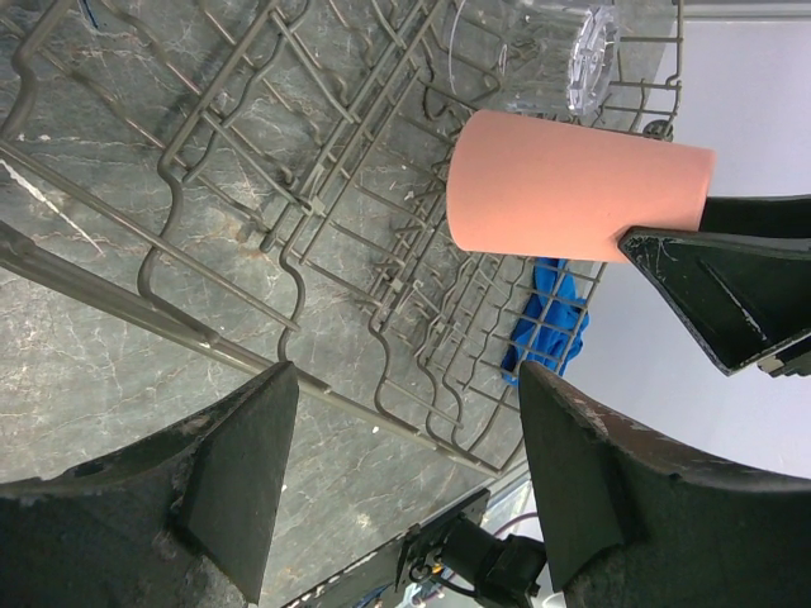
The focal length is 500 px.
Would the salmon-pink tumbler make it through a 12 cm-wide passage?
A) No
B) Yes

B

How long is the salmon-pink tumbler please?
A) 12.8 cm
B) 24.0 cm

A

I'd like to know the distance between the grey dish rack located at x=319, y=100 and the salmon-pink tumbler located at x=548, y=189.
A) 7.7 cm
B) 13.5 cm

B

